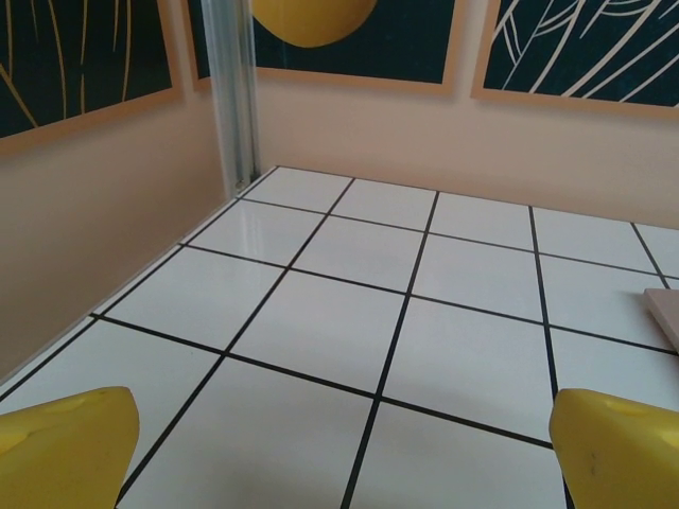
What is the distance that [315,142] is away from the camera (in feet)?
1.673

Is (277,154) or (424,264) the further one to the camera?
(277,154)

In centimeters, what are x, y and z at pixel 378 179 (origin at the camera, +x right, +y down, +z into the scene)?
(4.9, -9.3, 50.8)

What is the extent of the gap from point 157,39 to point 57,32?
0.339 ft

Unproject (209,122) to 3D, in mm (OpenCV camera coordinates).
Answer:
(-146, -154, 479)

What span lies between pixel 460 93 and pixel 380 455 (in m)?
0.367

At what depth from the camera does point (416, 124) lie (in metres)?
0.464

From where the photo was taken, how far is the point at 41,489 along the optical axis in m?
0.066

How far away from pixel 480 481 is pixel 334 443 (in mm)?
73

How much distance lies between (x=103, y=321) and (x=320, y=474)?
185 millimetres

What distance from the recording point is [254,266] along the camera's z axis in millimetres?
347

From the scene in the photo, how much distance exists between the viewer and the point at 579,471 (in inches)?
3.26

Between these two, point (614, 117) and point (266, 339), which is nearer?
point (266, 339)

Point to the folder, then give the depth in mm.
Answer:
[666, 314], 288 mm

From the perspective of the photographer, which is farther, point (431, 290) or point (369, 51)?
point (369, 51)

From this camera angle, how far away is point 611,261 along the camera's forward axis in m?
0.368

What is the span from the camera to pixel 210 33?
17.48 inches

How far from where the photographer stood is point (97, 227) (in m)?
0.344
